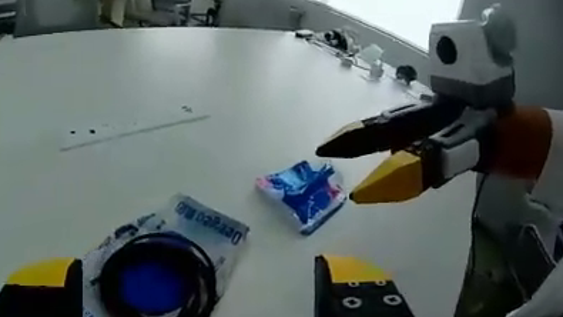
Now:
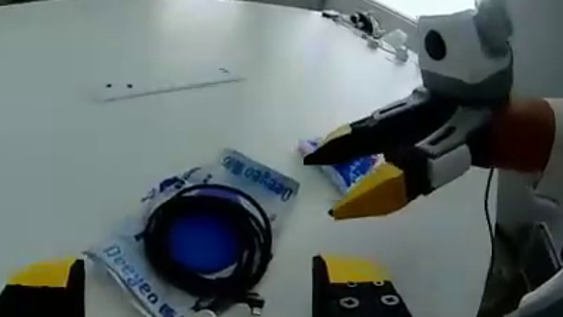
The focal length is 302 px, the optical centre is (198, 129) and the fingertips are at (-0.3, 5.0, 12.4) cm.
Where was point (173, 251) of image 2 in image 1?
[125, 295]
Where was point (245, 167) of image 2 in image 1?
[197, 213]
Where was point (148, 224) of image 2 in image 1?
[103, 270]
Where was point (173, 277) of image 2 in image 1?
out of view
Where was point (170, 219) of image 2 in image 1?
[122, 265]
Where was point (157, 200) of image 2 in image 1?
[112, 247]
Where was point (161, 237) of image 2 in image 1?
[115, 282]
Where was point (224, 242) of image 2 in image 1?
[171, 286]
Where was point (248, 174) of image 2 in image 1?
[199, 220]
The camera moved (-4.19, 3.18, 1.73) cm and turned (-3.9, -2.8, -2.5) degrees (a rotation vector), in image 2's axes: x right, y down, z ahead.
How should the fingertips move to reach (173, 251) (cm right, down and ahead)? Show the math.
Same point in image 1: (125, 295)
Lens distortion: too large to triangulate
Estimated depth ≈ 24.1 cm
Right of the camera ≈ -2.2 cm
Down from the camera ≈ 10.4 cm
Offset = (right, down, depth) - fingertips = (-2.2, 10.4, 24.1) - (-0.3, 5.0, 12.4) = (-1.9, 5.4, 11.7) cm
Is that point where the fingertips would close? no
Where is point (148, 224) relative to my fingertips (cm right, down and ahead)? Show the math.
Same point in image 1: (103, 270)
Lens distortion: too large to triangulate
Estimated depth ≈ 25.5 cm
Right of the camera ≈ -4.4 cm
Down from the camera ≈ 8.5 cm
Offset = (right, down, depth) - fingertips = (-4.4, 8.5, 25.5) - (-0.3, 5.0, 12.4) = (-4.1, 3.5, 13.1) cm
Is that point where the fingertips would close? no
